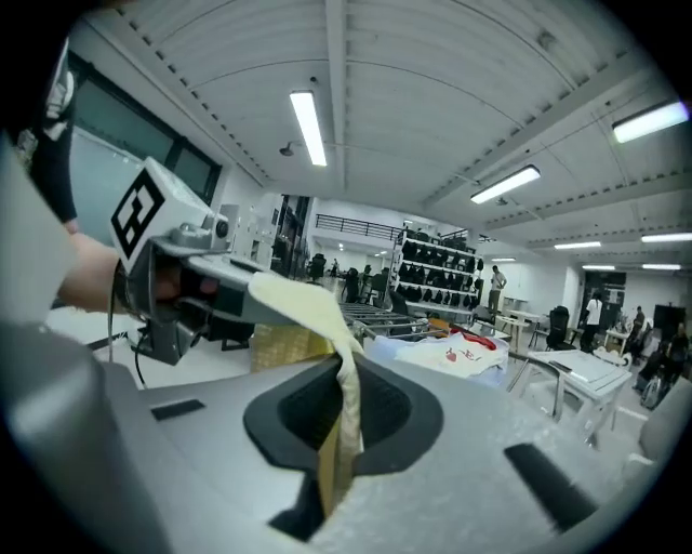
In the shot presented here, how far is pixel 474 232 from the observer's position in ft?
11.61

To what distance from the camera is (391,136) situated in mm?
1754

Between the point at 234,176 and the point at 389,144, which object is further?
the point at 234,176

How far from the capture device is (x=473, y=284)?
10.270 feet

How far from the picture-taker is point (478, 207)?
9.497ft

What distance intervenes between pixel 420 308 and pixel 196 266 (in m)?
3.84

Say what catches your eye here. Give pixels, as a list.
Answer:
- cloth (344, 411)

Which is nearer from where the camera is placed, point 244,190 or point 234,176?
point 234,176

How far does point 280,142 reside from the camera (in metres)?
2.10

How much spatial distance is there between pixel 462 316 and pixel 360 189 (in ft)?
13.02

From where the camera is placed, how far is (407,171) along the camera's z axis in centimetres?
248.0

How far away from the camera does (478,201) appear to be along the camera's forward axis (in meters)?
2.10

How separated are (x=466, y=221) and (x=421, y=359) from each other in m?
4.42

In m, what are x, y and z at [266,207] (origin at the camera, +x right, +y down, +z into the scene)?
(-2.186, -1.710, 3.930)

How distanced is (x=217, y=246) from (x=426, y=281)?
11.388 ft

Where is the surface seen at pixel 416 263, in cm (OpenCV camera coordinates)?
(135.1, -14.9, 306.2)

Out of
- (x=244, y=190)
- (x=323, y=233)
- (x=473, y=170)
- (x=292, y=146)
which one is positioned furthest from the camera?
(x=323, y=233)

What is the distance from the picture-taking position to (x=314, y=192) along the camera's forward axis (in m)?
3.52
